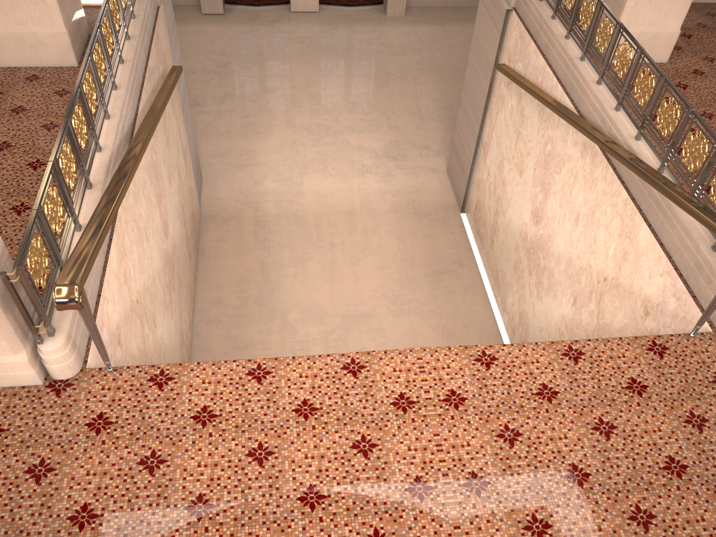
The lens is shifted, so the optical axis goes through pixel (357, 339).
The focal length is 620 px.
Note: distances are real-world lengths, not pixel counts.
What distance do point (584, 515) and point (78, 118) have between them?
4.00 metres

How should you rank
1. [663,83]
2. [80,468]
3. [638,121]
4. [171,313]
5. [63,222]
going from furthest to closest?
1. [171,313]
2. [638,121]
3. [663,83]
4. [63,222]
5. [80,468]

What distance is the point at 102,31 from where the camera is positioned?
15.8ft

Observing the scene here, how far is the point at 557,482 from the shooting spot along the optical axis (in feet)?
10.9

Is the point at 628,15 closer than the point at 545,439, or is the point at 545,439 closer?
the point at 545,439

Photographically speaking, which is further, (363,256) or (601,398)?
(363,256)

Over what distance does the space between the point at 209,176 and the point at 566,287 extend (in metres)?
6.00

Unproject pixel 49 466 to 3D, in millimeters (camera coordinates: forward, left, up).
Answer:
(3222, 1611, -667)

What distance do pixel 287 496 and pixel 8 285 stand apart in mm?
1748

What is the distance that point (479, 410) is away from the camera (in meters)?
3.58

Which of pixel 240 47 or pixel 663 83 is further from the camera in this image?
pixel 240 47

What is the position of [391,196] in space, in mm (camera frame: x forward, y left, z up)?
(9586, -517, 2216)

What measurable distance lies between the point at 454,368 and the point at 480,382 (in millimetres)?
181

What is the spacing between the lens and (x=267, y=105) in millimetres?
11067

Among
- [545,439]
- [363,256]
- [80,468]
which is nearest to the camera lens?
[80,468]

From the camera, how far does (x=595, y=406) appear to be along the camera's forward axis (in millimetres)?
3639

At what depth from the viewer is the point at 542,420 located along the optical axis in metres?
3.56

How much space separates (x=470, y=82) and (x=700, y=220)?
5.59 meters

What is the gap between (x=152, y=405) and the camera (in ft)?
11.5

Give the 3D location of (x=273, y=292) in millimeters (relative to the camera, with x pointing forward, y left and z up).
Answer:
(8167, 1117, 618)

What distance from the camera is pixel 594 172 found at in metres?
5.48

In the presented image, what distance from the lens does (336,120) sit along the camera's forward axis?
10.9 metres

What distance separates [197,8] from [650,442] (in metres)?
13.6
